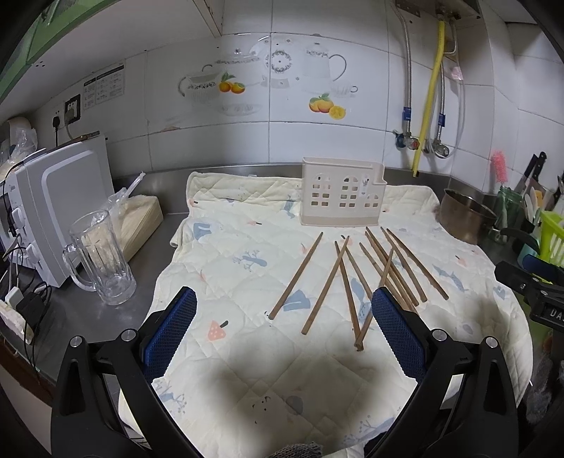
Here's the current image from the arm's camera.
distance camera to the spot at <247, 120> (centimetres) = 49
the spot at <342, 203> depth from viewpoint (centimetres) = 46
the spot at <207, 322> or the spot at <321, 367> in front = spot at <321, 367>
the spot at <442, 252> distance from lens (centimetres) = 39
